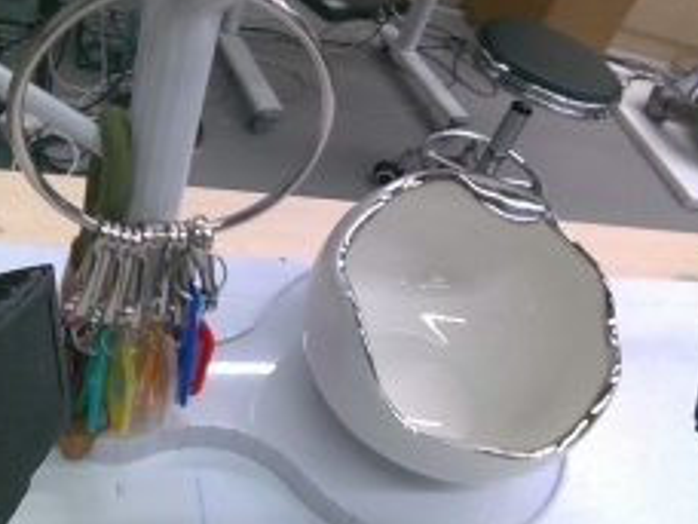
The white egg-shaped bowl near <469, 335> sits 335 millimetres from the camera.
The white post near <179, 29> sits 163 millimetres from the camera.
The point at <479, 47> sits 1305 millimetres from the camera.
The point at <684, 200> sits 2125 millimetres from the camera.
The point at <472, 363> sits 331 millimetres from the camera.
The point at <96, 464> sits 268 millimetres from the camera.
